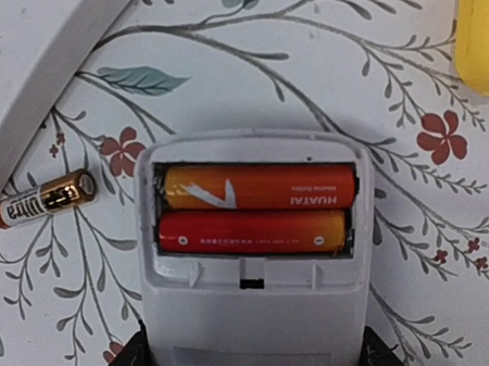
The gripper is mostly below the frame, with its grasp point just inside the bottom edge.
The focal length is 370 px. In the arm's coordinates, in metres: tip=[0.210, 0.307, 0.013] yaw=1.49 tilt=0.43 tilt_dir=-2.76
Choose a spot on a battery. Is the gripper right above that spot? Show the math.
Battery: pixel (190, 187)
Where the gripper would land: (254, 348)
Offset right in the image: about -0.011 m
Offset up in the image: about 0.047 m
Image right, in the arm's axes = (cos(yaw), sin(yaw)) = (cos(1.49), sin(1.49)) = (0.081, 0.997)
Image up, in the arm's axes = (-sin(yaw), cos(yaw)) = (-0.997, 0.081)
Move = offset right * image right + offset up * image up = -0.011 * (0.081, 0.997) + 0.047 * (-0.997, 0.081) = (-0.048, -0.007) m
Goal = tip + move = (0.210, 0.307) + (-0.048, -0.007) = (0.162, 0.300) m
Distance to move = sqrt((-0.048)^2 + (-0.007)^2) = 0.049 m
Lined up (within 0.02 m)? 0.049 >= 0.02, so no
